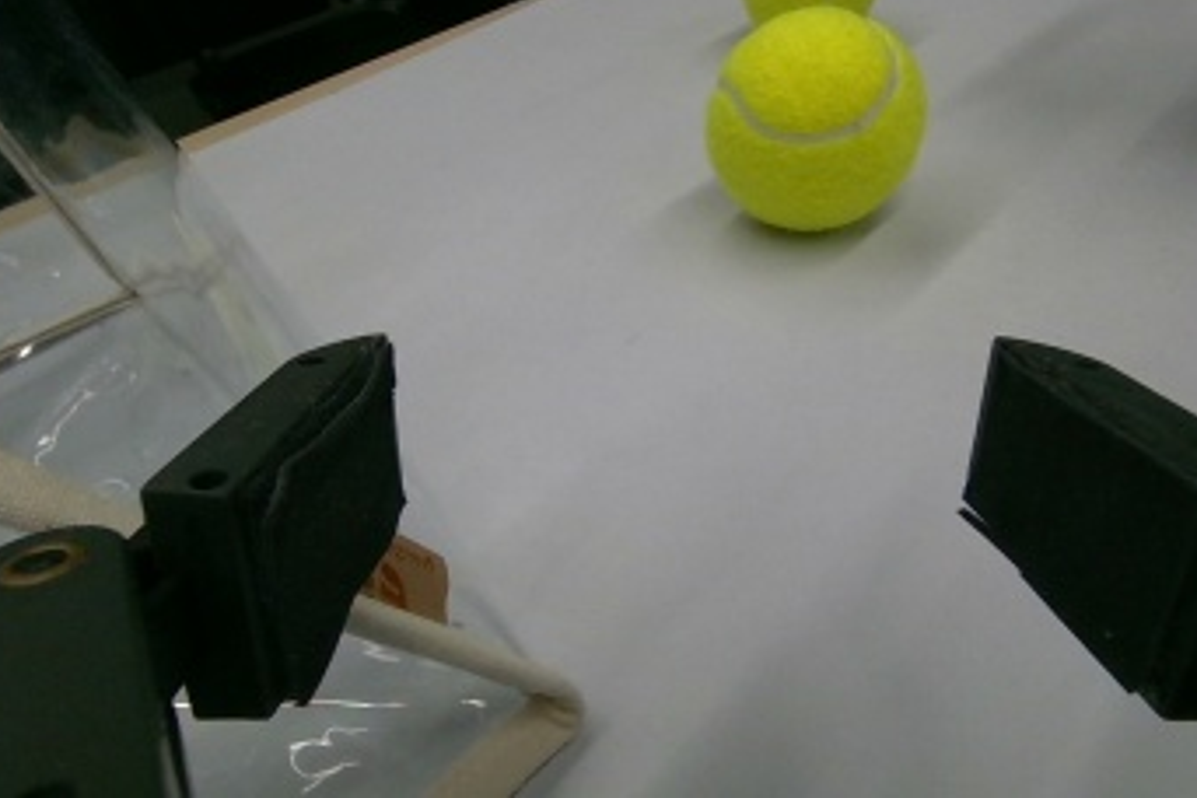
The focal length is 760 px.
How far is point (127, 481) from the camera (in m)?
0.203
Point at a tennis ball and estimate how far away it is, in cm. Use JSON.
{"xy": [817, 110], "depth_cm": 21.1}
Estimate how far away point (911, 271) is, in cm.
23.3
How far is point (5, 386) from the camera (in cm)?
24.5
